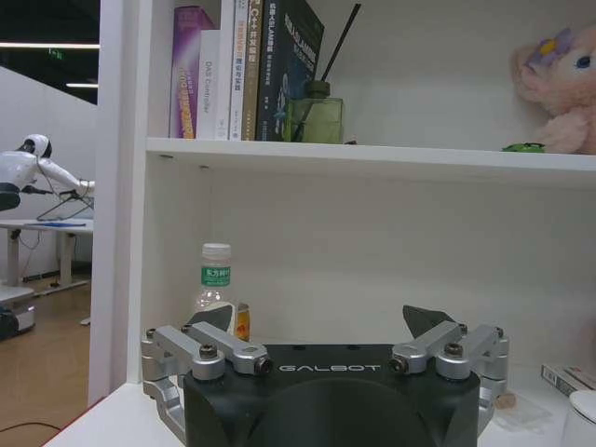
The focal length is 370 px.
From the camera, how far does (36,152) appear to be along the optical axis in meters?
2.726

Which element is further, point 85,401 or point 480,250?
point 85,401

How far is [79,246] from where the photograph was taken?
4314 mm

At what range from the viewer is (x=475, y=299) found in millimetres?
673

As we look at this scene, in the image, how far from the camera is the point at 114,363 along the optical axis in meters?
0.793

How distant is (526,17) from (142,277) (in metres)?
0.767

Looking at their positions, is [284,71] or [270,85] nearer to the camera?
[270,85]

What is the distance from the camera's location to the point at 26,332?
2.590m

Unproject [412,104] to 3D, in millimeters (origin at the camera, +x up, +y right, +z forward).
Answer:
(227, 209, 672)

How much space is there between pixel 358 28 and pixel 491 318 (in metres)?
0.592

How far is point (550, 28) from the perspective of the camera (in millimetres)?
632

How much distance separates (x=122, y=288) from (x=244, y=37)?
1.862ft

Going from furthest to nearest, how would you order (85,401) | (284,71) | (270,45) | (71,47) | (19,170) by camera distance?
(71,47) → (19,170) → (85,401) → (284,71) → (270,45)

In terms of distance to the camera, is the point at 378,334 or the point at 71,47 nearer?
the point at 378,334

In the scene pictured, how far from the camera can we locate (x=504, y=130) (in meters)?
0.651

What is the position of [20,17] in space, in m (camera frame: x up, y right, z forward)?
(3.371, -4.430, 5.852)

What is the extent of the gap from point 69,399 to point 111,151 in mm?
1618

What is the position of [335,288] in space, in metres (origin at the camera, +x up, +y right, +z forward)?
(-0.116, 0.072, 0.708)

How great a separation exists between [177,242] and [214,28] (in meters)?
0.345

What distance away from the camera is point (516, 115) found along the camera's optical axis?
2.121 feet

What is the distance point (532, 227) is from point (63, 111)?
16.386ft

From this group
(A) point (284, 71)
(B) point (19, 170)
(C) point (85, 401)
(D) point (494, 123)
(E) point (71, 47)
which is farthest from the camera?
(E) point (71, 47)

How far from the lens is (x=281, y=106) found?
0.553m
